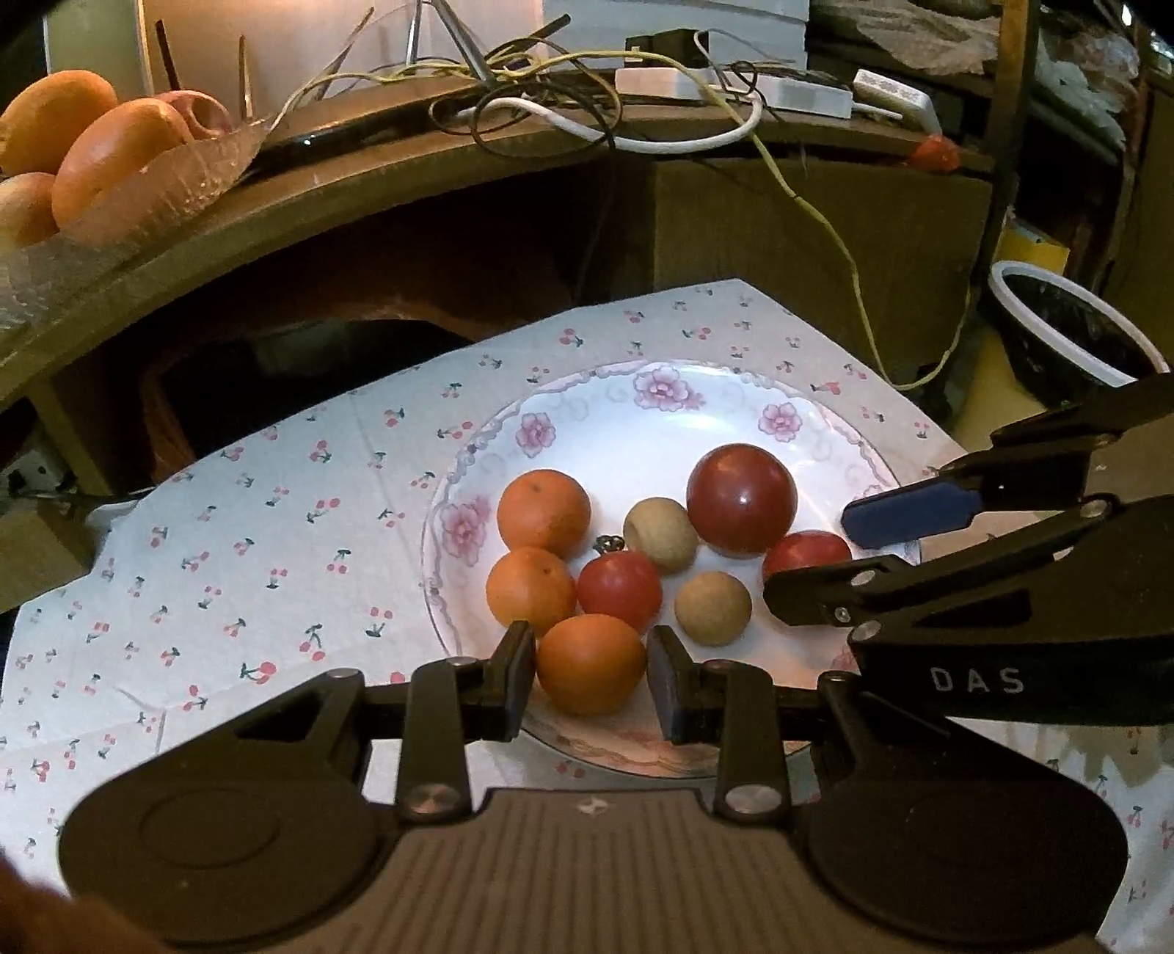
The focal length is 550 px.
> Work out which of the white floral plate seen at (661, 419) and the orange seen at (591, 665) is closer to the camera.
orange
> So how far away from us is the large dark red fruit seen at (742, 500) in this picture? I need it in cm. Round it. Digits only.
18
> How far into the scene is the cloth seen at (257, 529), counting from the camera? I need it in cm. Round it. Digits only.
24
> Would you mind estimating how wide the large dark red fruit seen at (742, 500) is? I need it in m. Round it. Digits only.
0.04
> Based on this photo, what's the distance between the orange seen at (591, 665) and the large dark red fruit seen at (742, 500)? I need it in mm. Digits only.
77
